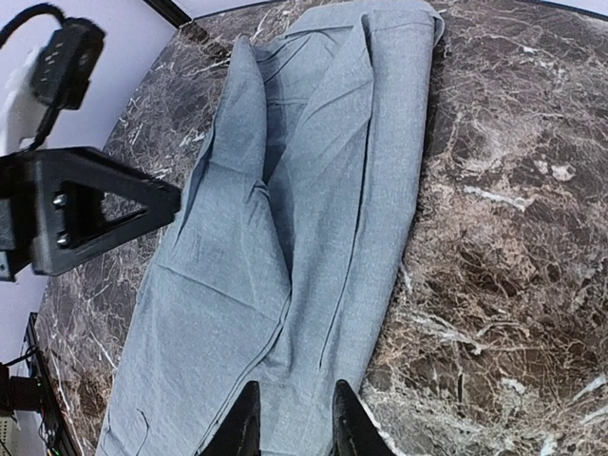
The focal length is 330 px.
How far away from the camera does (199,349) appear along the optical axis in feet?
0.812

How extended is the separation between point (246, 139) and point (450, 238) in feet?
0.604

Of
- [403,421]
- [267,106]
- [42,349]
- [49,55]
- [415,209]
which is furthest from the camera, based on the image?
[42,349]

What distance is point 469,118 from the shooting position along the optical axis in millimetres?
198

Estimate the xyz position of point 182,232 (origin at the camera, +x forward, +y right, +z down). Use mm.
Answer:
(294, -106, 3)

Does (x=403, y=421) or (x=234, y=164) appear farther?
(x=234, y=164)

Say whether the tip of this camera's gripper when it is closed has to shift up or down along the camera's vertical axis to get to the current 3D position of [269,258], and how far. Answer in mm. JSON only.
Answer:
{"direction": "up", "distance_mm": 31}

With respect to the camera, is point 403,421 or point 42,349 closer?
point 403,421

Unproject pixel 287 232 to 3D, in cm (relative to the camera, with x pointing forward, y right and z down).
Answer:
(23.1, -0.6, 0.3)

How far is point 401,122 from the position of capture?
0.206 metres

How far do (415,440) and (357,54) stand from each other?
269 millimetres

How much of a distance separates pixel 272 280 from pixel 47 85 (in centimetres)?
19.1

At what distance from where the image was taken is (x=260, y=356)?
21.1cm

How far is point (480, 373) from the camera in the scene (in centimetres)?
15.1

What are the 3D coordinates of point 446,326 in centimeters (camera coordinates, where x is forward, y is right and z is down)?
(17.0, 8.8, 5.7)

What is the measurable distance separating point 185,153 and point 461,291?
0.317 m

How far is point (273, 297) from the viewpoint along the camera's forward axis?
0.218m

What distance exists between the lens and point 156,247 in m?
0.333

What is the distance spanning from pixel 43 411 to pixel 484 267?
651 millimetres

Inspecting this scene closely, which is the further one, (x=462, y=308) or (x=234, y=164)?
(x=234, y=164)

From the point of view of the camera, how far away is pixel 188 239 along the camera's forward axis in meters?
0.285

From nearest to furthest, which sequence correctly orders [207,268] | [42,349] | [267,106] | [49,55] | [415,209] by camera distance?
[49,55] → [415,209] → [207,268] → [267,106] → [42,349]

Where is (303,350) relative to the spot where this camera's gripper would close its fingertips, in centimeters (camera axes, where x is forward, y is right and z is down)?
(10.5, 0.5, 2.6)

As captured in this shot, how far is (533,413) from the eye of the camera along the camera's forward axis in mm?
126

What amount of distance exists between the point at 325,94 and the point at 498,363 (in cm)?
22.0

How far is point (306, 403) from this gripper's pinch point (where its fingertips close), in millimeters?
107

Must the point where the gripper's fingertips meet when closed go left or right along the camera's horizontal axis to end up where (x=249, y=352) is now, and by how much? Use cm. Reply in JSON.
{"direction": "left", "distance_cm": 3.3}
